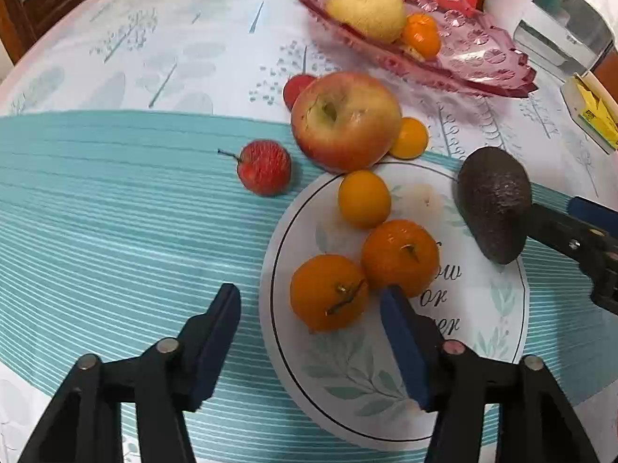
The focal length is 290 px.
Would nudging the red lychee rightward in the camera's view give it more room from the small yellow fruit at (364, 199)?
No.
If the small yellow fruit at (364, 199) slid steadily rightward across the picture while the red lychee stayed put, would their side-to-side gap shrink at first?
No.
Which vertical line of a 3x3 composition grid lies farther from the white plate at (488, 321): right or left?
Left.
Suppose another picture is butted against this photo's right edge. Is the white plate at (488, 321) nearer that shared border than the opposite edge?
Yes.
